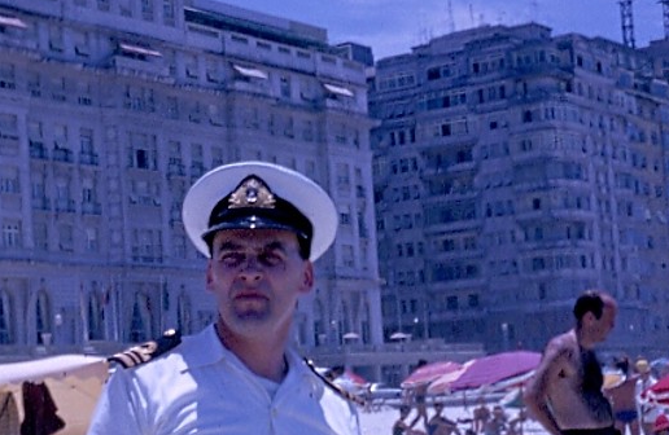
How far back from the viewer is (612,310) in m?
7.62

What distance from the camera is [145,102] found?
68740 millimetres

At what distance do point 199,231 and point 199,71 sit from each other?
228 ft

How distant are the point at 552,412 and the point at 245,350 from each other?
4.70m

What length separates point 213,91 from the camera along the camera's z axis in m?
72.4

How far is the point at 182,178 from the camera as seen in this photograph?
230 feet

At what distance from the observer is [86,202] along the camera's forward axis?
65145mm

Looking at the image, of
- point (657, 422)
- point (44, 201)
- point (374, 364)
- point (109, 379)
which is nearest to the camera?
point (109, 379)

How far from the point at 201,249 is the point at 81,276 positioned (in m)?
61.5

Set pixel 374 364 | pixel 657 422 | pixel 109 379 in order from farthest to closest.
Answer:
1. pixel 374 364
2. pixel 657 422
3. pixel 109 379

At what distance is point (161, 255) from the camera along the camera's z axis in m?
68.3

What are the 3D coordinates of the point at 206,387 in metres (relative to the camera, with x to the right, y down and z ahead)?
(-0.26, 0.35, 2.99)

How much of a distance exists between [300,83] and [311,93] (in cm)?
94

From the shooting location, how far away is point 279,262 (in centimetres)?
313

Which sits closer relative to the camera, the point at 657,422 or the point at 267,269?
the point at 267,269

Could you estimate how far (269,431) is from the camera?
3.02m

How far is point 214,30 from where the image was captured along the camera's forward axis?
74218mm

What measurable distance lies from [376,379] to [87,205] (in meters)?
18.8

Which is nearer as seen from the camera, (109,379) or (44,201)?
(109,379)

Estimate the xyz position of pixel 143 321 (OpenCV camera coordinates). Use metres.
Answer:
(-8.86, 4.83, 66.72)

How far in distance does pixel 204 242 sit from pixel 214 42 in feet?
234

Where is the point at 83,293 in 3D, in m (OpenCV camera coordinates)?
(-11.12, 3.36, 63.73)
